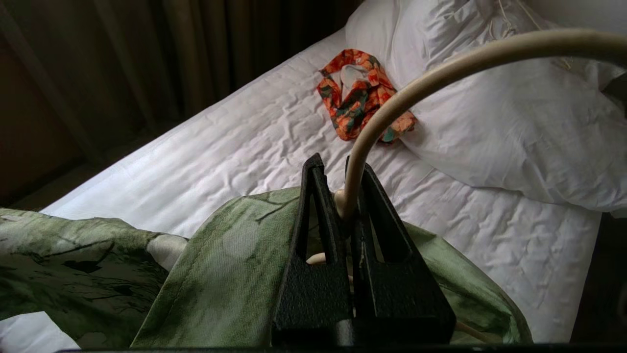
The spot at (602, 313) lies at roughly 116.9 cm from the camera.
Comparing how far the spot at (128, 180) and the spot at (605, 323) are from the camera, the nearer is the spot at (128, 180).
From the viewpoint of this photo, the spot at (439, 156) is 95.9 cm away.
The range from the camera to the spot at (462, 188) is 96.0 cm.
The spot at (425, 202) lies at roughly 91.5 cm from the camera.
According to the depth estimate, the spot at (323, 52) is 129.3 cm from the camera.
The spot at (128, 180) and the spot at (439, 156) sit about 88.6 cm from each other.
